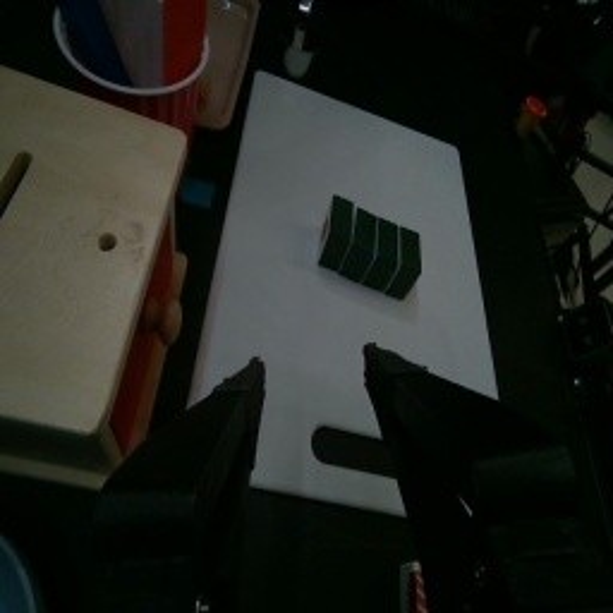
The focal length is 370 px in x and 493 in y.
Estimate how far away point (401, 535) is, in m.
0.279
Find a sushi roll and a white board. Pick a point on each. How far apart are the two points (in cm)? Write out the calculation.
Sushi roll: at (369, 243), depth: about 33.2 cm
White board: at (288, 314), depth: about 32.3 cm
Difference across the image: about 8.6 cm
Depth difference = 33.2 - 32.3 = 0.9 cm
Total distance = sqrt(difference across the image^2 + depth difference^2) = sqrt(8.6^2 + 0.9^2) = 8.6 cm
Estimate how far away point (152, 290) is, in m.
0.236
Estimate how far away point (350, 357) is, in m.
0.324
